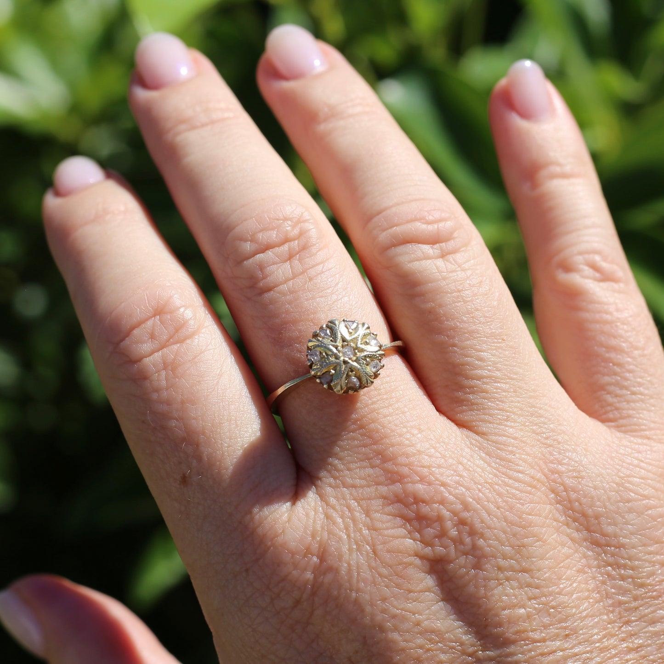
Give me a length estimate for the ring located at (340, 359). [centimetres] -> 1.9 cm
